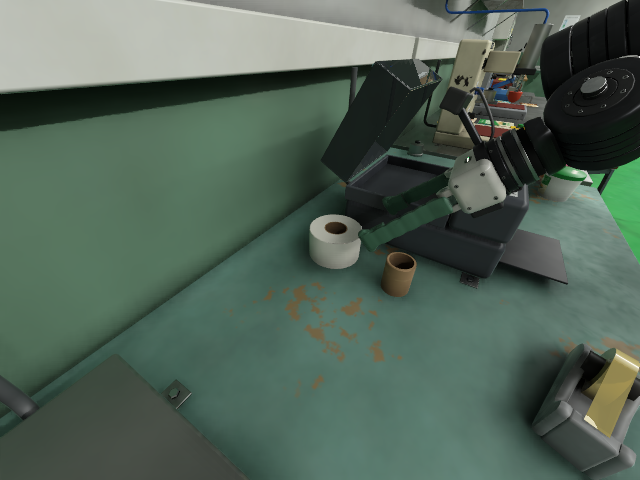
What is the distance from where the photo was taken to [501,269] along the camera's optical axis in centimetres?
50.7

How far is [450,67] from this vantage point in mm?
1750

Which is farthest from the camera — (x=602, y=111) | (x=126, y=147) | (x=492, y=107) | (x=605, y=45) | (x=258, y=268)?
(x=492, y=107)

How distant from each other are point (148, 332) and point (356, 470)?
31.8cm

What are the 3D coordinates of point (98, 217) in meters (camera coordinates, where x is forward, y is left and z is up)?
(0.311, 0.261, 0.027)

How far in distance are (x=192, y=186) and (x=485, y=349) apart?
489mm

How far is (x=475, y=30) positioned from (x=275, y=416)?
2916mm

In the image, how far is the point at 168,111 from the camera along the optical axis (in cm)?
33.8

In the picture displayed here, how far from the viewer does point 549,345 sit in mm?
378

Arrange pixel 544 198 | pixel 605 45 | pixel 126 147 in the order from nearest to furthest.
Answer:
pixel 605 45
pixel 126 147
pixel 544 198

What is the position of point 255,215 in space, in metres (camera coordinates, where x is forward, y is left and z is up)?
(0.553, 0.135, 0.051)

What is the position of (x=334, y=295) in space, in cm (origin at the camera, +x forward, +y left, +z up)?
(44.1, -2.4, -9.3)

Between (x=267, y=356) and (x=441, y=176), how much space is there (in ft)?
1.147

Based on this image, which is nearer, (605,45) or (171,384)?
(605,45)

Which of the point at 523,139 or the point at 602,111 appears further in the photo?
the point at 523,139

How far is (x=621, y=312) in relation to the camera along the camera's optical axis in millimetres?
430

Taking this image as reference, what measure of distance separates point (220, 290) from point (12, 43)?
0.344m

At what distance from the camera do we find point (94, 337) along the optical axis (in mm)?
353

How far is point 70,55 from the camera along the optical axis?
217 millimetres

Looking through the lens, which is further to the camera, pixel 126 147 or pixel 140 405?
pixel 126 147

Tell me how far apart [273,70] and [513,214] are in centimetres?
42.8

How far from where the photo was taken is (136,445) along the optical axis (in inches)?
7.80

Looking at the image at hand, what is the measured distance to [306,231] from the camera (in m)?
0.590
